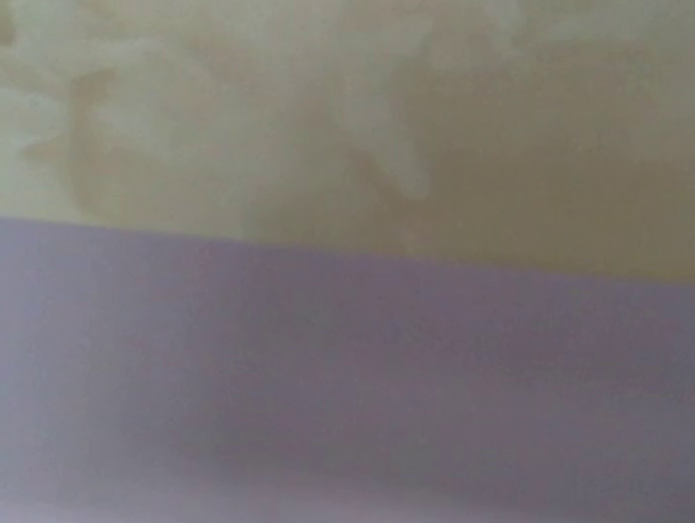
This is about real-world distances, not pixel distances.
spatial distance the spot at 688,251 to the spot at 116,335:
87 mm
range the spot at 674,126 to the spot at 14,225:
102 mm
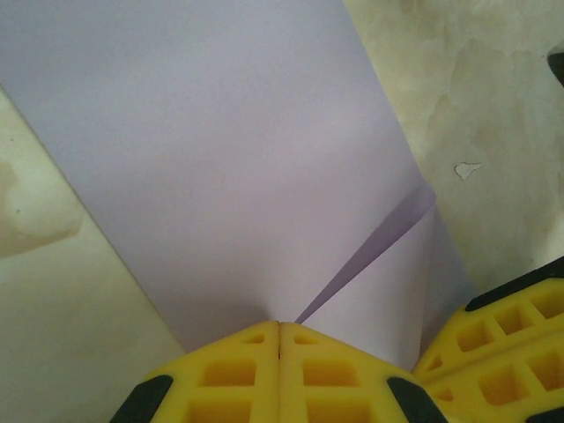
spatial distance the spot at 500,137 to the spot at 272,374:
146 mm
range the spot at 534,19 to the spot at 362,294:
165 mm
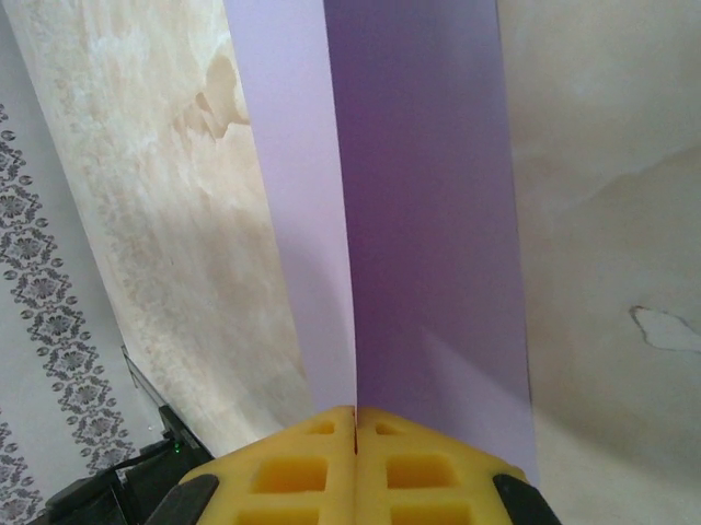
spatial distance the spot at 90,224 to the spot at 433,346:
547 mm
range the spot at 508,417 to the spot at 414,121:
72 mm
